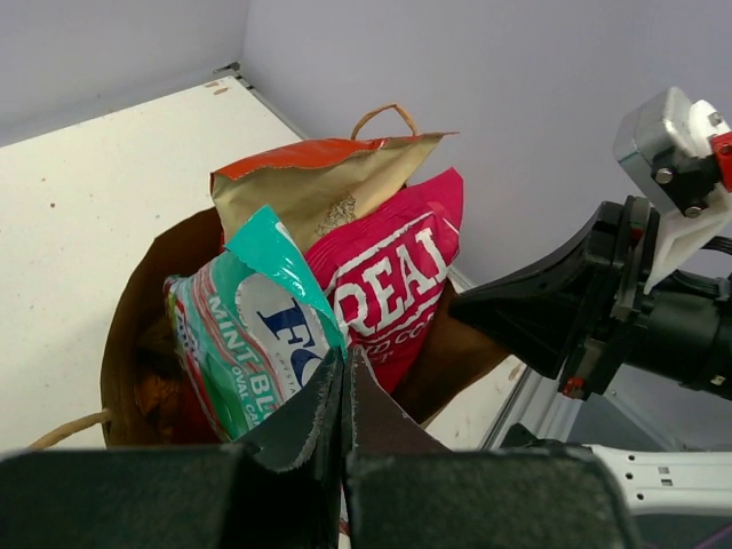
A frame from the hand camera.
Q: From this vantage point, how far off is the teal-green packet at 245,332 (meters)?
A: 0.186
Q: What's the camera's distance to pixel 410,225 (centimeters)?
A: 26.0
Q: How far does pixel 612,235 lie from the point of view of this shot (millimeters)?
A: 223
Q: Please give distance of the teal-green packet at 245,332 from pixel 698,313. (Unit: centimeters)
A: 21.3
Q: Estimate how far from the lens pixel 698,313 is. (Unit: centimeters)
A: 21.4
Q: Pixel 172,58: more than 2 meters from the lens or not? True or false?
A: False.
